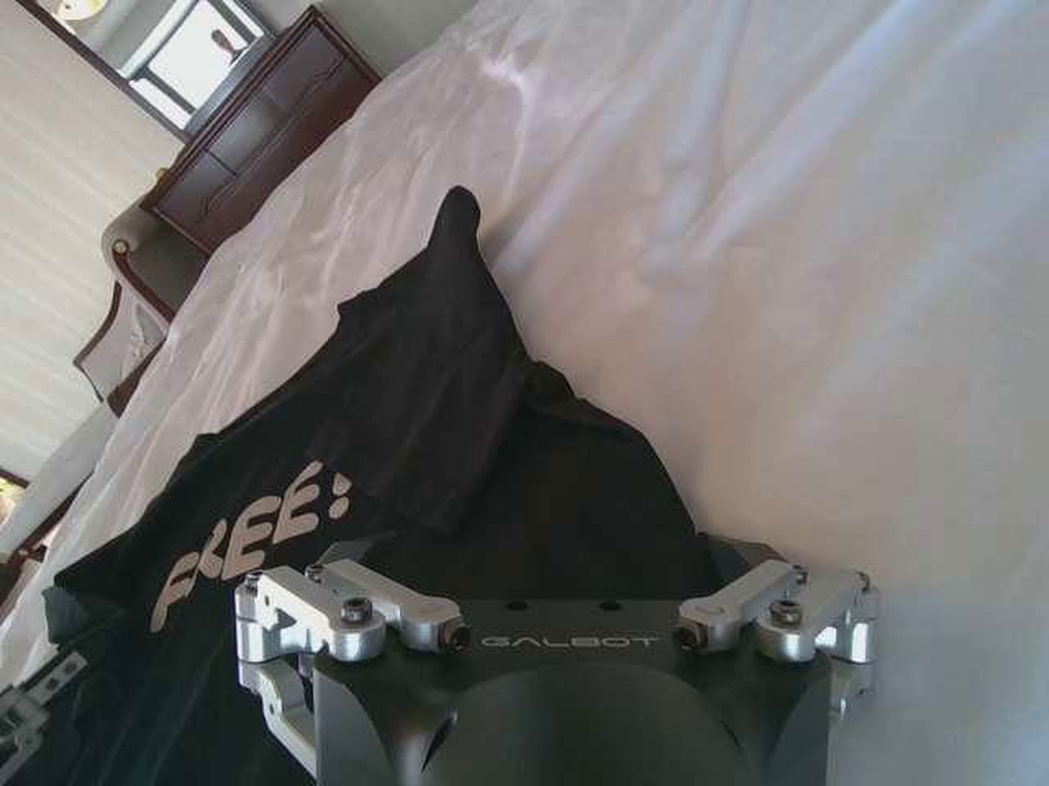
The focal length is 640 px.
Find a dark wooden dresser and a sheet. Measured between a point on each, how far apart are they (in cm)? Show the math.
Dark wooden dresser: at (304, 89), depth: about 262.0 cm
Sheet: at (766, 228), depth: about 25.7 cm
Offset across the image: about 155.6 cm
Depth offset = 262.0 - 25.7 = 236.3 cm
Straight-line distance = sqrt(offset across the image^2 + depth offset^2) = sqrt(155.6^2 + 236.3^2) = 282.9 cm
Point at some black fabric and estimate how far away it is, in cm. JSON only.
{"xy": [504, 490], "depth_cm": 26.8}
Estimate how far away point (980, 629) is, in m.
0.139
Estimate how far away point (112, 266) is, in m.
2.589
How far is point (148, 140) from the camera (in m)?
2.983
